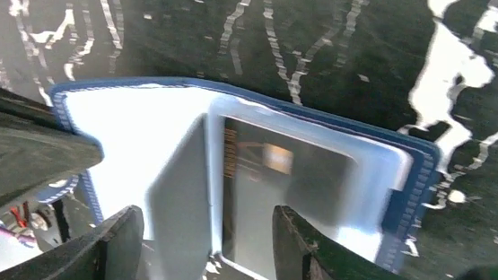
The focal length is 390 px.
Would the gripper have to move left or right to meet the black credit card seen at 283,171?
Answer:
right
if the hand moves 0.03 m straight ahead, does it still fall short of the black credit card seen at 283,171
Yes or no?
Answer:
No
